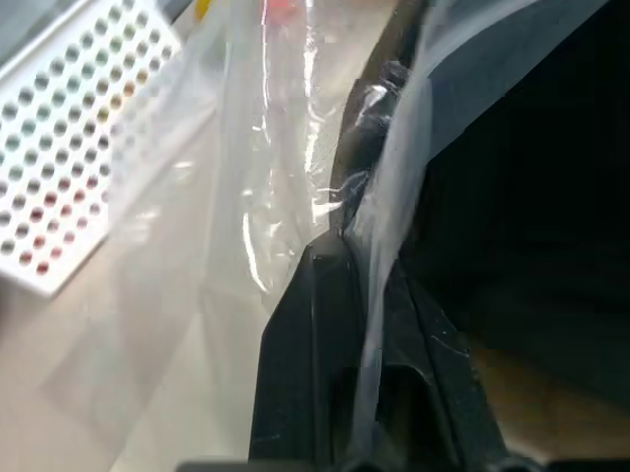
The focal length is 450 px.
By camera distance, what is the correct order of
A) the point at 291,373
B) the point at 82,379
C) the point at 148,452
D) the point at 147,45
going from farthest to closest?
the point at 147,45 → the point at 82,379 → the point at 148,452 → the point at 291,373

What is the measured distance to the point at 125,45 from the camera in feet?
1.127

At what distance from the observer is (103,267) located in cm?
35.0

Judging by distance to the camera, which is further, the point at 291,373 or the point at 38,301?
the point at 38,301

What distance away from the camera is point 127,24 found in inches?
13.38

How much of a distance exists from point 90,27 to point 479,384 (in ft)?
1.212

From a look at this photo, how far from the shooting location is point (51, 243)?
344 millimetres

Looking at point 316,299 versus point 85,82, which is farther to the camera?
point 85,82

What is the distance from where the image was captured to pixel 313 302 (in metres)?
0.071

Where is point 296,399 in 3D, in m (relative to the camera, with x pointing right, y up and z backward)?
(-0.003, -0.022, -0.060)

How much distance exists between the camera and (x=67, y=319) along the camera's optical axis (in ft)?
1.091

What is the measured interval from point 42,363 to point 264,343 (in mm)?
320

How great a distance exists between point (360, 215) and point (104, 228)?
337mm

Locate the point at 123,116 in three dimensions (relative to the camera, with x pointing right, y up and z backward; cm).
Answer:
(-15.6, 9.7, -35.4)

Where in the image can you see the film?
(251, 177)

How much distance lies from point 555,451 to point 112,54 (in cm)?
37.1

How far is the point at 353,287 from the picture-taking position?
2.91 inches

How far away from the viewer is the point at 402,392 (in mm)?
65
